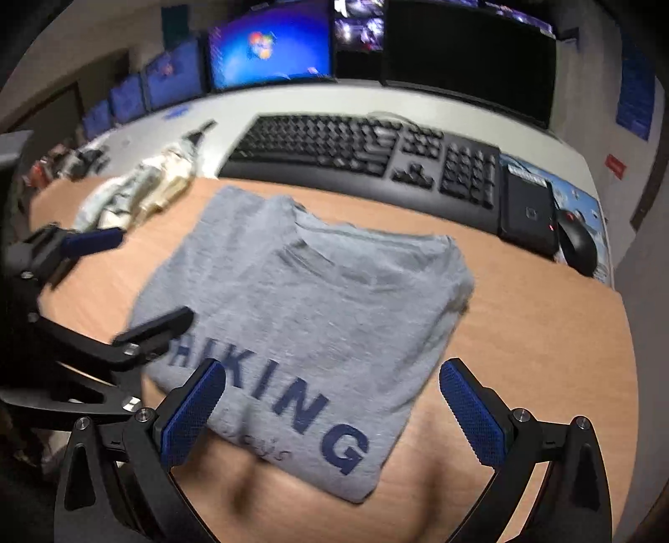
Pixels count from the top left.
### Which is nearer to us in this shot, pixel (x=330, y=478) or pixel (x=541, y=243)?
pixel (x=330, y=478)

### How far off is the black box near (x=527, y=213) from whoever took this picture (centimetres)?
~25.3 cm

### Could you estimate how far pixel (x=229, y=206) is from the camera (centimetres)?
~24.3 cm

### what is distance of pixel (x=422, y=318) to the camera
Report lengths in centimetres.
~17.1 cm

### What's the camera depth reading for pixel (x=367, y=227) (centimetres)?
~26.9 cm

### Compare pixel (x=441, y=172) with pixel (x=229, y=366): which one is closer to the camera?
pixel (x=229, y=366)

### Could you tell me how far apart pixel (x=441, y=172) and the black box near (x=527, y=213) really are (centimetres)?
~12.7 cm

